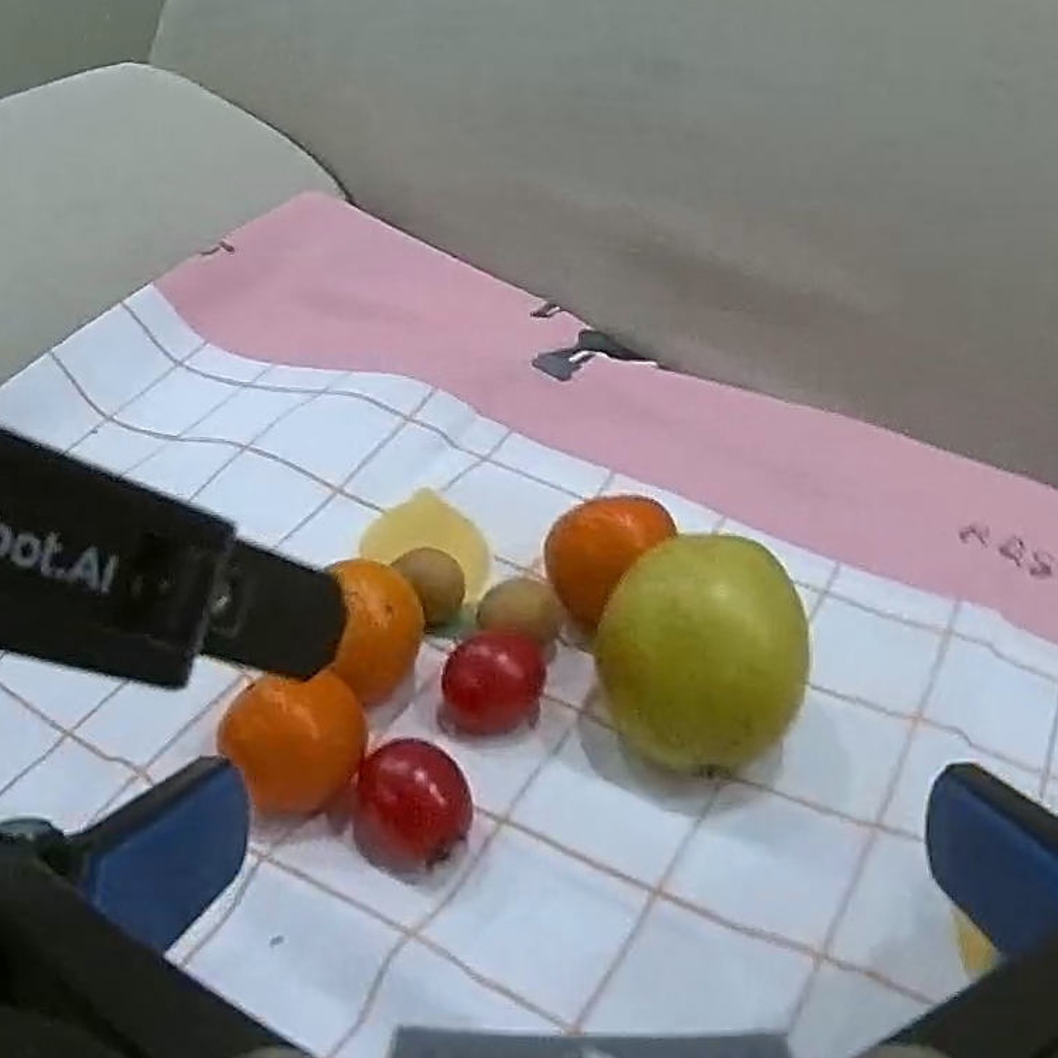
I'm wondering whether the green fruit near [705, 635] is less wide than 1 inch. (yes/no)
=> no
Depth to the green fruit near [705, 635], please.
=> 11.2 inches
